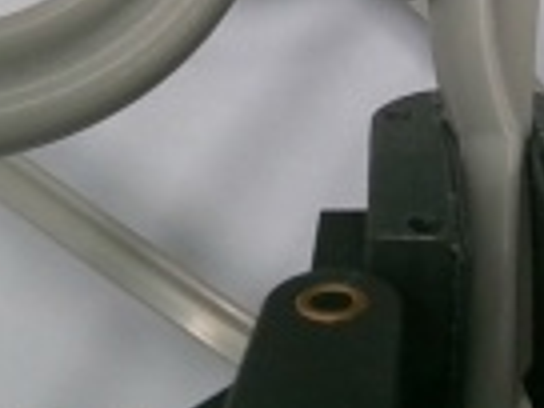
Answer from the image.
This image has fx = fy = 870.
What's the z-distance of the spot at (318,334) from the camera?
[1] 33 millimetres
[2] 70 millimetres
2
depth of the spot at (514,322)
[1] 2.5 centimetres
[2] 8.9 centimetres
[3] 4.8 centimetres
2
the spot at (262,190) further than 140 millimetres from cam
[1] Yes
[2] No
1
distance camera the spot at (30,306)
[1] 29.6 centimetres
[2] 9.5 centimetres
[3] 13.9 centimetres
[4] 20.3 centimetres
4
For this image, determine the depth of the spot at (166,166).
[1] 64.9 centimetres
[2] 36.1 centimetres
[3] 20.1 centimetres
3
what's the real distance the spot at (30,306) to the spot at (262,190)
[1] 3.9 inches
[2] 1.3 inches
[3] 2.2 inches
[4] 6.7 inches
3
